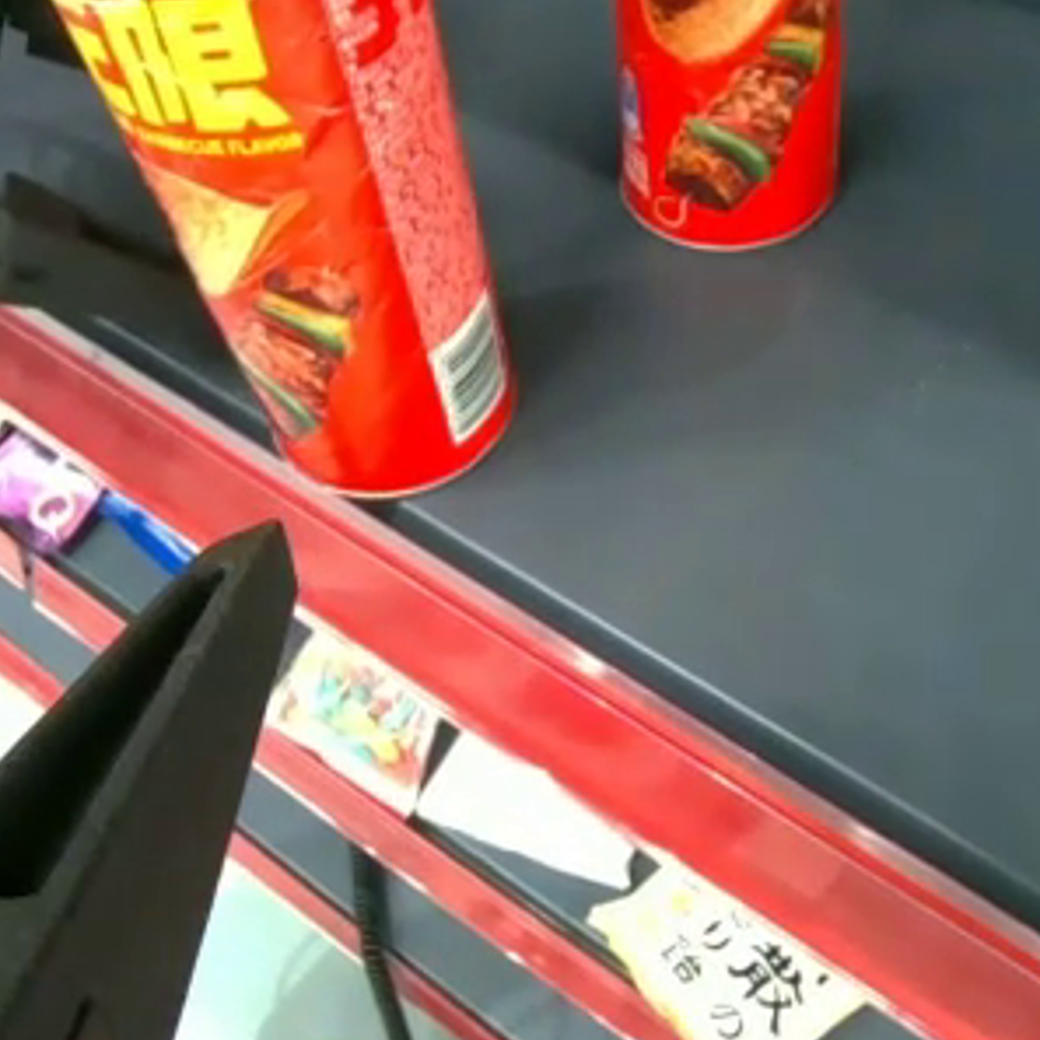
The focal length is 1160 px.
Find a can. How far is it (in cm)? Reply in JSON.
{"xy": [267, 71], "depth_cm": 19.6}
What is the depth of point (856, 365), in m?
0.32
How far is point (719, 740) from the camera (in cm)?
26.0
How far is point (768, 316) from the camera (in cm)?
32.7
